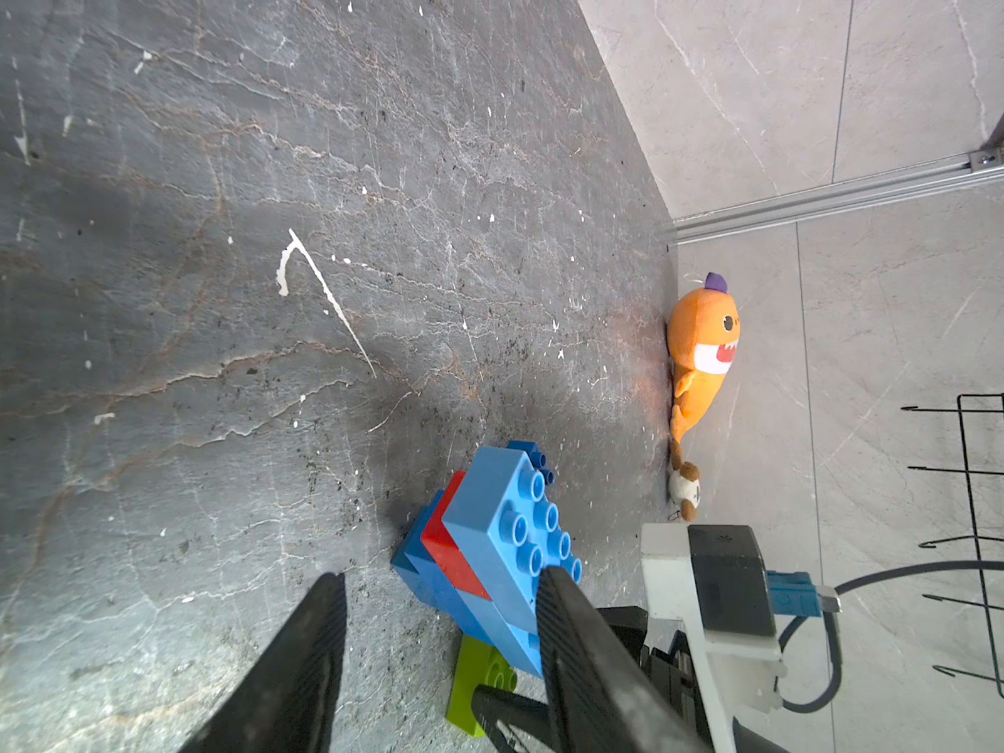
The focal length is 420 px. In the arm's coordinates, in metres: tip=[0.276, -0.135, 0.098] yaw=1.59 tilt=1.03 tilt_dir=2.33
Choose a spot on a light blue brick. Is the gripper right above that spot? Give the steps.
Light blue brick: at (499, 519)
Going straight down, the gripper lands at: (253, 538)
Error right in the picture ≈ 0.039 m
Error up in the picture ≈ 0.008 m
Picture right, in the arm's axes = (cos(yaw), sin(yaw)) = (cos(1.59), sin(1.59)) = (-0.019, 1.000)
Picture up, in the arm's axes = (-sin(yaw), cos(yaw)) = (-1.000, -0.019)
Move = error right · picture right + error up · picture up = 0.039 · (-0.019, 1.000) + 0.008 · (-1.000, -0.019) = (-0.009, 0.039) m
New position = tip + move = (0.276, -0.135) + (-0.009, 0.039) = (0.267, -0.096) m
Length of the move = √((-0.009)² + 0.039²) = 0.040 m
Lined up (within 0.02 m)? 0.040 ≥ 0.02, so no
